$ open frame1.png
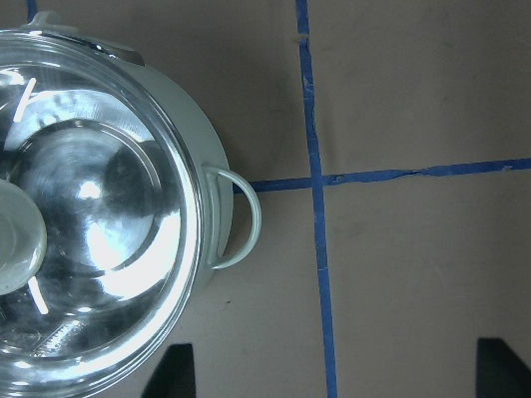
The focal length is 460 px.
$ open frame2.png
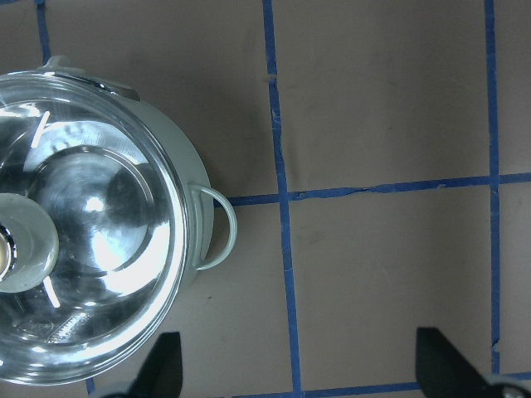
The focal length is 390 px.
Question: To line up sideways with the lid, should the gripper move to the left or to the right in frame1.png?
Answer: left

